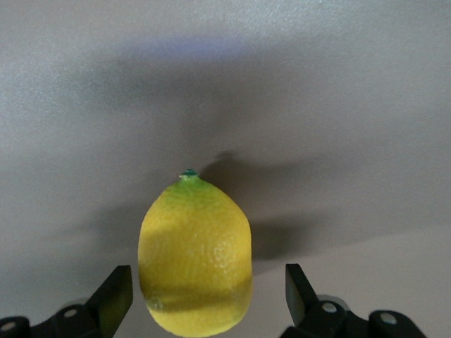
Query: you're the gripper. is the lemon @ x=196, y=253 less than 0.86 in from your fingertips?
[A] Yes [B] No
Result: B
